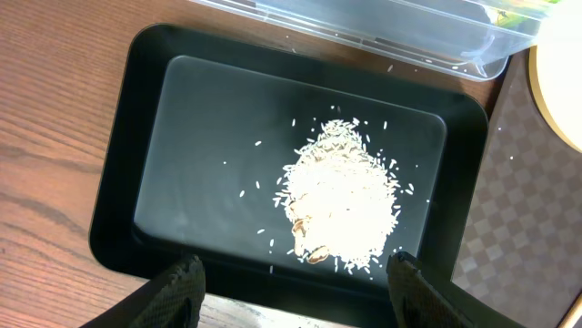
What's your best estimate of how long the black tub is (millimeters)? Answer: 273 mm
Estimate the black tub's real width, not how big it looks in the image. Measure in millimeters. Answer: 189 mm
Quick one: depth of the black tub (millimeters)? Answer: 252 mm
